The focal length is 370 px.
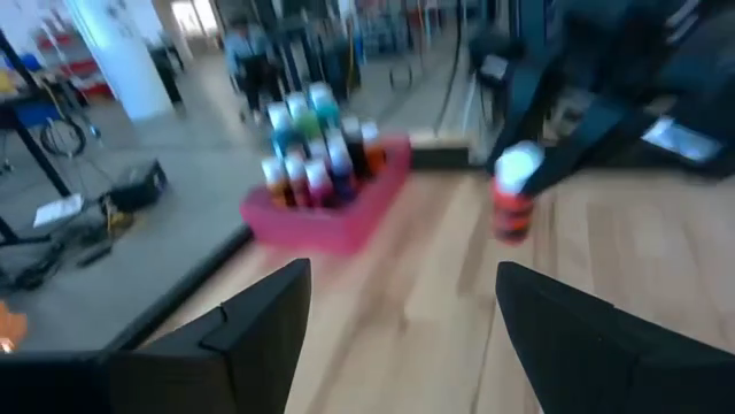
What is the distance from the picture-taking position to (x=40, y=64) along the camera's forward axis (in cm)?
484.8

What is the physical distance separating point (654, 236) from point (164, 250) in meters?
2.490

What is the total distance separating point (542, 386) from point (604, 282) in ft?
1.127

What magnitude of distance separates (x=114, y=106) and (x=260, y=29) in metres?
3.631

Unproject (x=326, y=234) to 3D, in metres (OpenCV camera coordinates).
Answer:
(-0.056, 0.030, 0.473)

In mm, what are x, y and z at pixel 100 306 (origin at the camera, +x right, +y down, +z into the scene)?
(-1416, 503, 1927)

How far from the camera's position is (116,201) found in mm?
2832

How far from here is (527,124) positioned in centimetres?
26.5

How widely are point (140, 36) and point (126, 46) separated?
0.782ft

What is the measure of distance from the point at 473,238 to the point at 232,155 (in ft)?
11.328

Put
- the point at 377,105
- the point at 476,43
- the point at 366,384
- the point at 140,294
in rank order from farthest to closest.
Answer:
the point at 377,105, the point at 140,294, the point at 366,384, the point at 476,43

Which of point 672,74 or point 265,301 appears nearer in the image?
point 265,301

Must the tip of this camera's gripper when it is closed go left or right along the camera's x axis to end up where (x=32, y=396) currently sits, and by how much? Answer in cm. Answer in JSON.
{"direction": "left", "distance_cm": 4.3}

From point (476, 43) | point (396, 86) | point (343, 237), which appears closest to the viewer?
point (476, 43)

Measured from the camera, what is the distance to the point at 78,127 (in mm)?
2637

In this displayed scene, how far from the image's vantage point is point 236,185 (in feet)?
9.671

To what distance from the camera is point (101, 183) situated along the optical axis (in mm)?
3274

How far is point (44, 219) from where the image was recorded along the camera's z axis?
268.4cm

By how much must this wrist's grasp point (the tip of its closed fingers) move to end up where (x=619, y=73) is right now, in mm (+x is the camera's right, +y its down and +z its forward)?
(150, -107, 127)

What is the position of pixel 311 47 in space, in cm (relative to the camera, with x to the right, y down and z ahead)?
(-66.8, -183.9, 419.6)

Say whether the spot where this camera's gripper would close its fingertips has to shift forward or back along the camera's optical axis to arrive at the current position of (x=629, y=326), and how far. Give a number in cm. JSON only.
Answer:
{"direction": "back", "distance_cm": 4.3}

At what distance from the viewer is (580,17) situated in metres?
0.229

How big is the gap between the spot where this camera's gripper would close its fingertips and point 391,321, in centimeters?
28.3

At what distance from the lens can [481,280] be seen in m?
0.402

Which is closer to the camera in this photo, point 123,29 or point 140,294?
point 140,294

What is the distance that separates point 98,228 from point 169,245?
2.728 feet

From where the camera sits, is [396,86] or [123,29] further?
[123,29]
